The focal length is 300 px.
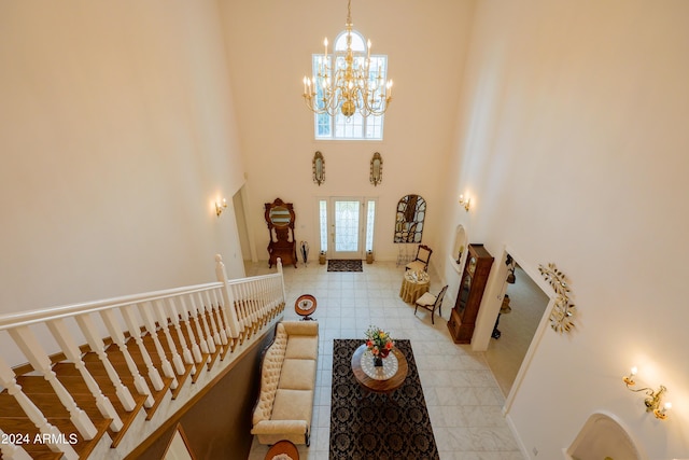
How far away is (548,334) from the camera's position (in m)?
4.02

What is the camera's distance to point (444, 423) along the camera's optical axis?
496 cm

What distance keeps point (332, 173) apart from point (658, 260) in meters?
6.82

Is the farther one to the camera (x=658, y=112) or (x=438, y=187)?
(x=438, y=187)

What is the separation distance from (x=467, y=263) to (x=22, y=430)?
629 cm

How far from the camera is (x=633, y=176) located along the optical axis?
2785mm

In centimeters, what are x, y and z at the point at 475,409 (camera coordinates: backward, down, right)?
(-516, 311, 226)

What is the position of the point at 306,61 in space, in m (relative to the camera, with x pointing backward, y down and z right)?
(-7.07, -3.98, -0.91)

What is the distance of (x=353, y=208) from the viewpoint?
29.5ft

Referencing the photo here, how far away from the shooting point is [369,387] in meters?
4.98

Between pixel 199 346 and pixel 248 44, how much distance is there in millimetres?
6620

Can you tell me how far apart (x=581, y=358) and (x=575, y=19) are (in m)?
3.95

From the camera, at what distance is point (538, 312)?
7359 millimetres

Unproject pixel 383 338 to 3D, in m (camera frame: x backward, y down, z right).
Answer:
(-5.14, 1.87, 0.68)

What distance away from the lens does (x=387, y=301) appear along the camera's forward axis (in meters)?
7.77

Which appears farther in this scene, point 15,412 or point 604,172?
point 604,172

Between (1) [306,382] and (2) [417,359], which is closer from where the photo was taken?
(1) [306,382]

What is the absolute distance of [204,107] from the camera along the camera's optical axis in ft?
18.9

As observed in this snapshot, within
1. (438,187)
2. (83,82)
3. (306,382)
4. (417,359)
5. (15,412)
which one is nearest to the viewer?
(15,412)

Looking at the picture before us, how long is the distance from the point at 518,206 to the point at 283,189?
19.5ft

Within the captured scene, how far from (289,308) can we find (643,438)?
627cm

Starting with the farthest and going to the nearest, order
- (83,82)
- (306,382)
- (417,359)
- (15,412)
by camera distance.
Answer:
1. (417,359)
2. (306,382)
3. (83,82)
4. (15,412)

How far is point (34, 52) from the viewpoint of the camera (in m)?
2.51
